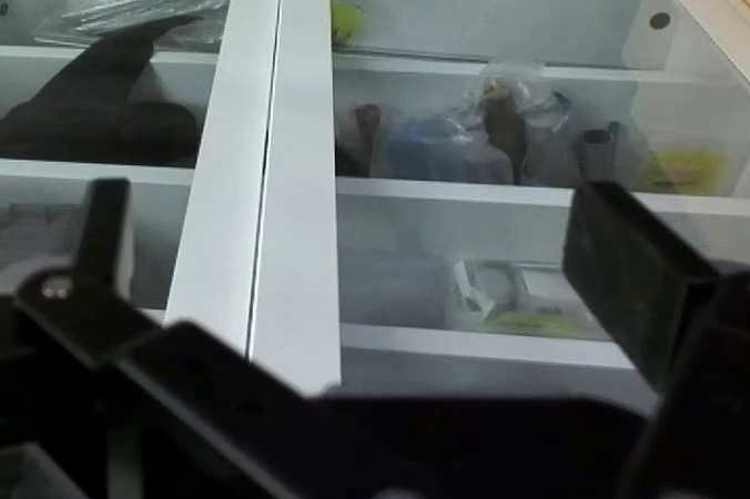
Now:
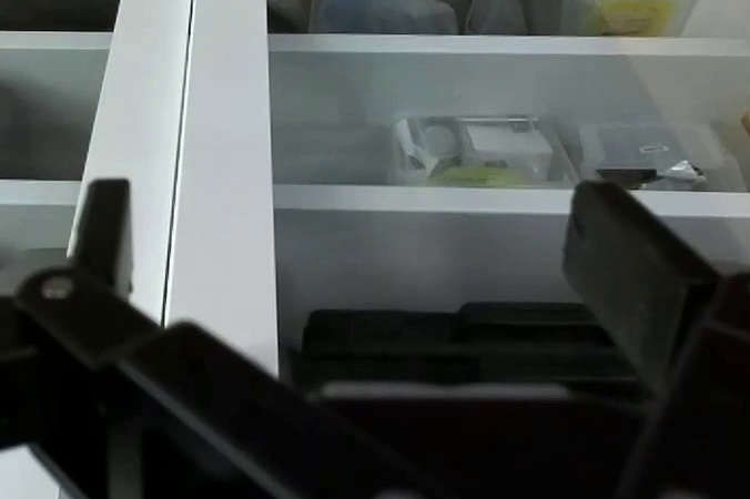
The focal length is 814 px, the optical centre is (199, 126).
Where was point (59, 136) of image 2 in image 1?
[142, 265]
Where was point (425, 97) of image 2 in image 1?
[482, 241]
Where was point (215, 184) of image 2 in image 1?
[287, 323]
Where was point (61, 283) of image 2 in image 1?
on the gripper
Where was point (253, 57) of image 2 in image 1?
[322, 202]
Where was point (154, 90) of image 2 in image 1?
[232, 229]
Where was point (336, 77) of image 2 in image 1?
[397, 219]
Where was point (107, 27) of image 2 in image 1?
[188, 164]
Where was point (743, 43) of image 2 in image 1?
out of view
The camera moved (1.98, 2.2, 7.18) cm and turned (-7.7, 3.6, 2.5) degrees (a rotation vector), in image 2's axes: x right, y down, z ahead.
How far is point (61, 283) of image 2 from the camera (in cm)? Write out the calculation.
Match in image 1: it moves with the camera, so can't triangulate
Depth ~ 11.4 cm
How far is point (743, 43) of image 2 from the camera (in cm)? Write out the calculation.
Match in image 1: out of view, so can't triangulate
Depth ~ 77.8 cm
